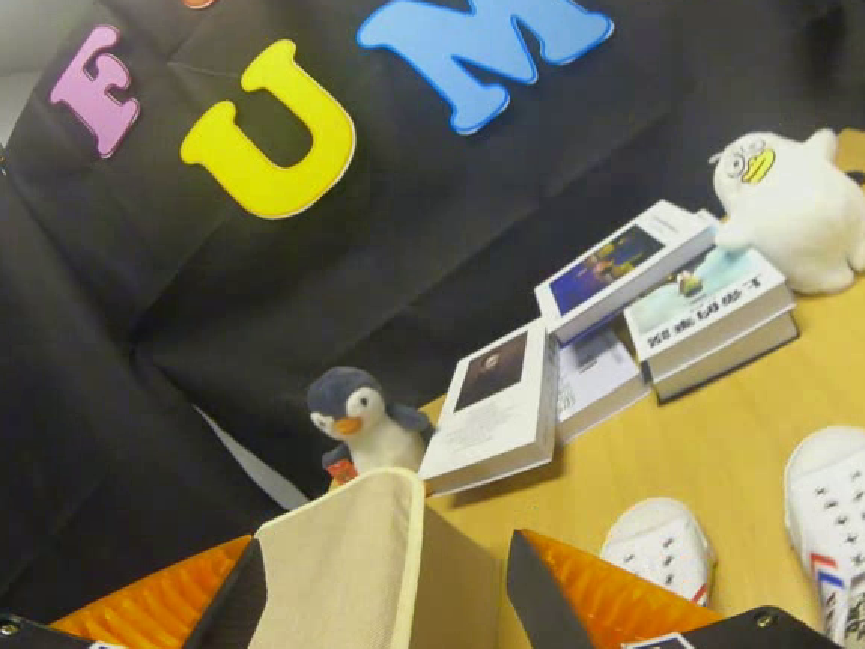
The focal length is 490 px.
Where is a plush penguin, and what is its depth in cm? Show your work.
Location: (379, 429)
Opposite edges: (313, 422), (424, 415)
Apparent span = √((424 - 313)² + (422 - 415)²) = 111 px
Actual span ≈ 14.9 cm
Distance from the camera = focal length × actual span / apparent span = 490 × 14.9 / 111 = 65.8 cm
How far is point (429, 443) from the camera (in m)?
0.662
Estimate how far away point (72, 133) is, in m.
0.930
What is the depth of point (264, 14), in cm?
69.9
